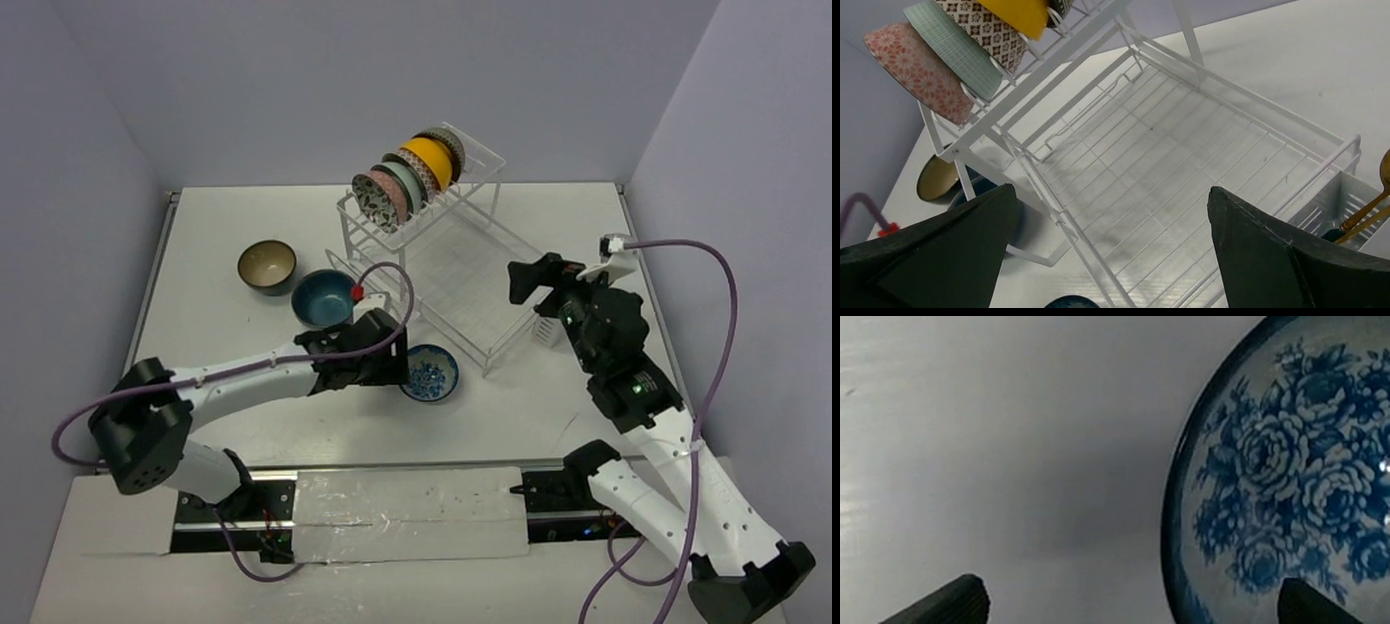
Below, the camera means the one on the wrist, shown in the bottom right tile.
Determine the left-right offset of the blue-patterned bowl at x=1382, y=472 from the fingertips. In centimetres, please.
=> My estimate is 7.5 cm right.
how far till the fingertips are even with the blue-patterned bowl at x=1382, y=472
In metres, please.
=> Roughly 0.061 m ahead of the tips.
